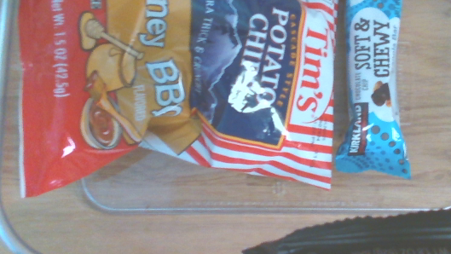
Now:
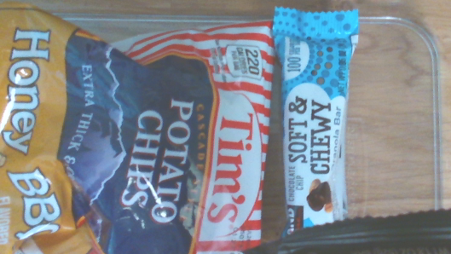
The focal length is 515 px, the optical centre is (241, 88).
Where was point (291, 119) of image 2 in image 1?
[356, 36]
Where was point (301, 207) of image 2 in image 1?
[366, 103]
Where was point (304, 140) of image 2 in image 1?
[368, 51]
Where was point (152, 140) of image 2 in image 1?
[260, 37]
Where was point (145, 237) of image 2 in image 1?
[250, 117]
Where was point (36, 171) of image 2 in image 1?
[170, 61]
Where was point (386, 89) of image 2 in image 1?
[428, 19]
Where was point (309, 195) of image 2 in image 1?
[373, 94]
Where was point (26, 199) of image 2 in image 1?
[157, 87]
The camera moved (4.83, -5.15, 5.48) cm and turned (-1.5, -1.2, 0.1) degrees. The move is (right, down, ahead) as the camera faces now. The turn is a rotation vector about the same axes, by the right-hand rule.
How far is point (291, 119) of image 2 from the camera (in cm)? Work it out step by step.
In image 1: (356, 36)
Lens distortion: small
Corrected for the turn = (356, 36) rotated by (1.5, 1.2, -0.1) degrees = (368, 22)
Parallax in y = 22 - 119 = -97 px
Pixels from centre = 22 - 88 = -66 px
Depth = (focal length * move down - pixels from centre * move ahead) / parallax = (515 * (-5.15) - (-66) * 5.48) / (-97) = (-2652.25 - (-361.68)) / (-97) = -2290.57 / (-97) = 23.6 cm
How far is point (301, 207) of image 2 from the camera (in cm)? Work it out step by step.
In image 1: (366, 103)
Lens distortion: small
Corrected for the turn = (366, 103) rotated by (1.5, 1.2, -0.1) degrees = (377, 89)
Parallax in y = 89 - 207 = -118 px
Pixels from centre = 89 - 88 = 1 px
Depth = (focal length * move down - pixels from centre * move ahead) / parallax = (515 * (-5.15) - 1 * 5.48) / (-118) = (-2652.25 - 5.48) / (-118) = -2657.73 / (-118) = 22.5 cm
